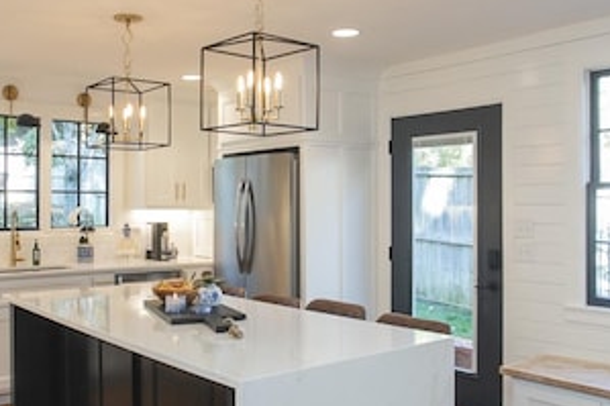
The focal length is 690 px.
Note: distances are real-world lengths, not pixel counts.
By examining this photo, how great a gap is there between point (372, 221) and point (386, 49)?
4.34 ft

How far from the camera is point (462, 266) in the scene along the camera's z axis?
469 centimetres

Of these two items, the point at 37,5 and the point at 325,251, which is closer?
the point at 37,5

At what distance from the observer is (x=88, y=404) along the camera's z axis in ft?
11.0

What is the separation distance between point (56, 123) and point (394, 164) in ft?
8.93

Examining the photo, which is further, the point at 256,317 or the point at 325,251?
the point at 325,251

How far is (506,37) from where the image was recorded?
4.34m

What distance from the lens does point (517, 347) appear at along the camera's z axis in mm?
4391

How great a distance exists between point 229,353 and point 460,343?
2.77m

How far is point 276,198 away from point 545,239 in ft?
5.87

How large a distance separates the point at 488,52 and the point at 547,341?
1837 mm

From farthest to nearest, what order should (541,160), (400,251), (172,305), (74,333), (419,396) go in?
1. (400,251)
2. (541,160)
3. (74,333)
4. (172,305)
5. (419,396)

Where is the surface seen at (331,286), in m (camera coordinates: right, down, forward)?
(0.18, 0.60, 4.97)

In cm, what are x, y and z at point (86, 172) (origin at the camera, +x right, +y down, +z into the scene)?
(-184, -26, 561)

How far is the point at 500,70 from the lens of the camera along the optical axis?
4458mm

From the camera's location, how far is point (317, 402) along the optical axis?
215cm

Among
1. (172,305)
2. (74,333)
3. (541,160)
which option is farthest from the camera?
(541,160)

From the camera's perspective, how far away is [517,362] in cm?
429

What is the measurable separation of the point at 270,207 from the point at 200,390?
8.55 feet

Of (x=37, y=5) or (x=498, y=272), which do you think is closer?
(x=37, y=5)

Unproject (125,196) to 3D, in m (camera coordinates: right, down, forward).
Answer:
(-1.56, -0.05, 5.81)

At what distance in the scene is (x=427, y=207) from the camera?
4920 millimetres

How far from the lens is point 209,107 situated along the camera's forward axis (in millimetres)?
6185
